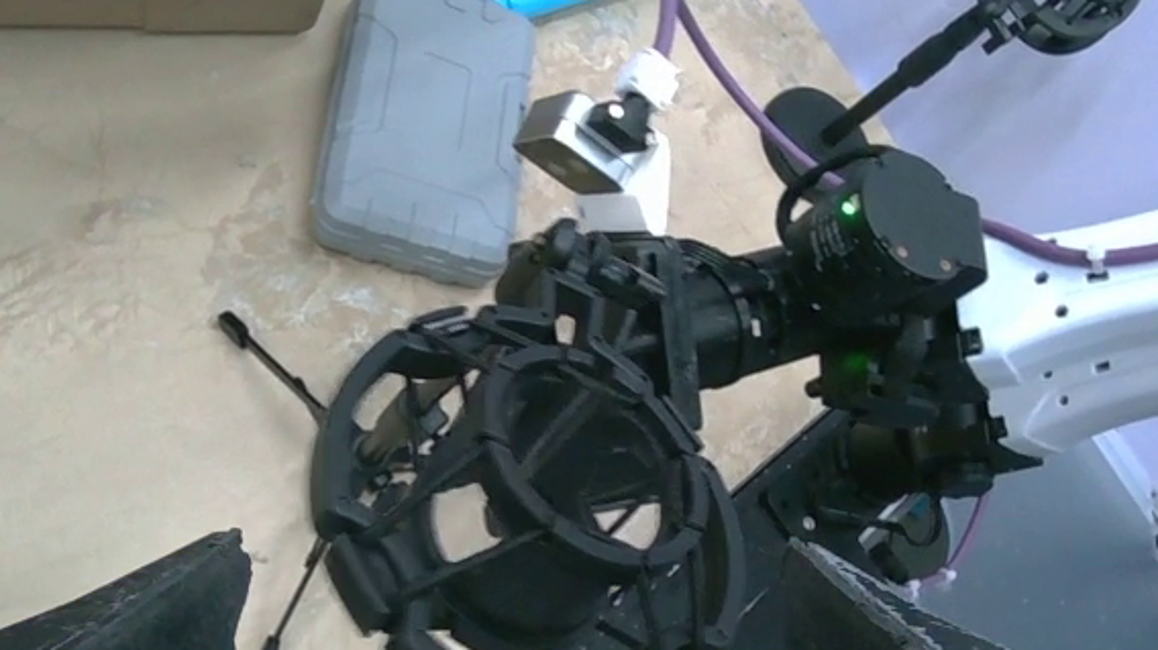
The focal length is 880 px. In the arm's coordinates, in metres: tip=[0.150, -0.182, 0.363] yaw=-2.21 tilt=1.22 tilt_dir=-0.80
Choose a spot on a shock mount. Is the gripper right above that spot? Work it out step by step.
Shock mount: at (541, 506)
Spot straight below the gripper: (499, 561)
Gap right in the picture ≈ 0.006 m
Gap up in the picture ≈ 0.009 m
Picture right, in the arm's axes = (cos(yaw), sin(yaw)) = (cos(-2.21), sin(-2.21)) = (-0.597, -0.803)
Picture up, in the arm's axes = (-sin(yaw), cos(yaw)) = (0.803, -0.597)
Move = gap right × picture right + gap up × picture up = 0.006 × (-0.597, -0.803) + 0.009 × (0.803, -0.597) = (0.004, -0.010) m
New position = tip + move = (0.150, -0.182) + (0.004, -0.010) = (0.154, -0.192) m
Distance to move = √(0.004² + (-0.010)²) = 0.011 m
Lined up (within 0.02 m)? 0.011 < 0.02, so yes
